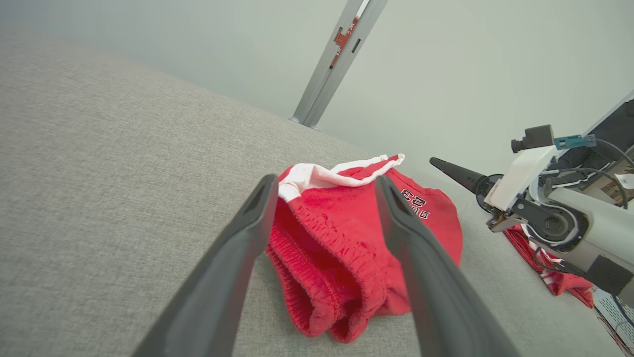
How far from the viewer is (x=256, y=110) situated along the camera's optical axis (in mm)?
364

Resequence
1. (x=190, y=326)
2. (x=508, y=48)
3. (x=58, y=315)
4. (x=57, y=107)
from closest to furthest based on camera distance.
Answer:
(x=190, y=326) → (x=58, y=315) → (x=57, y=107) → (x=508, y=48)

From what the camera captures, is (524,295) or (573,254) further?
(524,295)

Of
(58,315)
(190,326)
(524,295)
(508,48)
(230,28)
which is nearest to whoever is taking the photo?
(190,326)

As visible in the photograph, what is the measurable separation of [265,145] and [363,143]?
543 mm

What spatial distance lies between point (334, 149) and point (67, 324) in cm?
32.2

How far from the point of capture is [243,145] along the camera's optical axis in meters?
0.271

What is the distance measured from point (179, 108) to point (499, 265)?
47.9cm

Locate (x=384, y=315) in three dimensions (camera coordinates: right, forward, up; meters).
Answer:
(0.054, 0.192, -0.118)

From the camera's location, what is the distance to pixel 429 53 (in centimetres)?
63.2

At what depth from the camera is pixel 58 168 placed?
6.23 inches

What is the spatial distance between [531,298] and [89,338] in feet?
1.553

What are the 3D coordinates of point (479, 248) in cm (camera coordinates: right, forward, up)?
(24.1, 35.5, -11.9)

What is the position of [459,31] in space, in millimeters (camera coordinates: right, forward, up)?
(361, 604, 348)

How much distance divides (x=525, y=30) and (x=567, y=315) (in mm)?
670

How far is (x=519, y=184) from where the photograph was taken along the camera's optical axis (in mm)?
248

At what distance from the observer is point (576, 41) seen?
64.6 cm

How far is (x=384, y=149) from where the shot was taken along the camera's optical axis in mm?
813

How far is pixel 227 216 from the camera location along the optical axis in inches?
7.60

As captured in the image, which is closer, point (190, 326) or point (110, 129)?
point (190, 326)

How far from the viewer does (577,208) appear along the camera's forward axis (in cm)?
22.8

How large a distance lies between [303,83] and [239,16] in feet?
0.691

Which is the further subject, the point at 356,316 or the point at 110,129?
the point at 110,129
